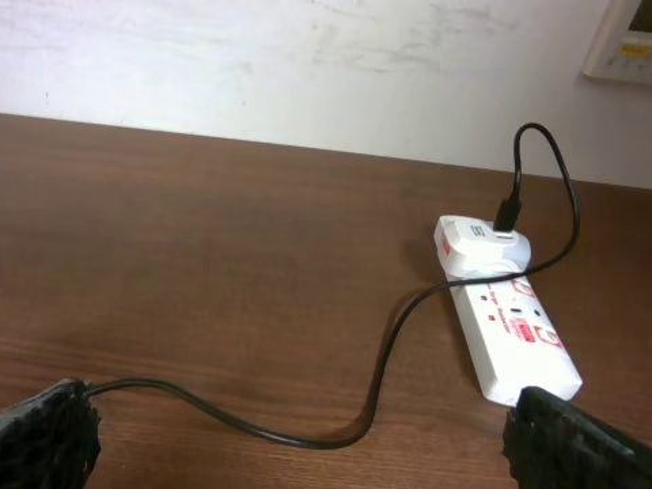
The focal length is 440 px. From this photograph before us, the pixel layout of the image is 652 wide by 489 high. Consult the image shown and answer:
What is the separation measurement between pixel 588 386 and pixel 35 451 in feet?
1.170

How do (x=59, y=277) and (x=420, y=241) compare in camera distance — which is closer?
(x=59, y=277)

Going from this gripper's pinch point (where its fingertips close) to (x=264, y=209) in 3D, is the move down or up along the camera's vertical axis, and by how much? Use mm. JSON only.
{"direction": "up", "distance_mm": 72}

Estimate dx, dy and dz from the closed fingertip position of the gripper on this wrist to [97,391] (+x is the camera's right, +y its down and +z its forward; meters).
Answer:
(-0.137, 0.057, 0.171)

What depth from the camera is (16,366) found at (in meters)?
0.272

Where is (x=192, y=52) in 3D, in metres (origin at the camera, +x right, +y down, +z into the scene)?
(-0.169, -0.242, 0.545)

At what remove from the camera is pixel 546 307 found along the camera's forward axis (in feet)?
1.301

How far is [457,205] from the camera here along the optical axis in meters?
0.533

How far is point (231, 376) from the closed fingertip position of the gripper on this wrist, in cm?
21.1

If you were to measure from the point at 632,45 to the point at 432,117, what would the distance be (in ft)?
0.802

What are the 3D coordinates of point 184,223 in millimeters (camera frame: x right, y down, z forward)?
(-140, -21, 428)

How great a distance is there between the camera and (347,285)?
384 millimetres

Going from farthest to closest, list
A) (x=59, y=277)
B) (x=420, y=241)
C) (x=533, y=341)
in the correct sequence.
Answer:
(x=420, y=241) > (x=59, y=277) > (x=533, y=341)

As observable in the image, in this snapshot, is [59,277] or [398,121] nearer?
[59,277]

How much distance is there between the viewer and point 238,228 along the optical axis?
43.4cm

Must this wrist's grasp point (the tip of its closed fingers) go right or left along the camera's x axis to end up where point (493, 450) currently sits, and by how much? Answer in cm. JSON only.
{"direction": "right", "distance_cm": 10.7}

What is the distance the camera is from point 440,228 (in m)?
0.404

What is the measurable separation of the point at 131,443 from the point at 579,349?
333 millimetres

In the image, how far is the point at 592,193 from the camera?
2.025 feet

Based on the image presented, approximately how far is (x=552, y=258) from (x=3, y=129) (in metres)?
0.674

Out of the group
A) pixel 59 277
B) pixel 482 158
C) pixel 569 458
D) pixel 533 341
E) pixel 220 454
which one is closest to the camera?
pixel 569 458

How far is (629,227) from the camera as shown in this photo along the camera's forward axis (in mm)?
550

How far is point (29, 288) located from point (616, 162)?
725 mm

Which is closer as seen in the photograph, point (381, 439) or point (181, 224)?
point (381, 439)

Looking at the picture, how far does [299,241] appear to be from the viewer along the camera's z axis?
1.409 feet

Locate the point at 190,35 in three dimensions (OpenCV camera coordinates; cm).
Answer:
(-16.7, -25.7, 53.4)

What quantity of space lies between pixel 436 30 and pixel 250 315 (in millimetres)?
419
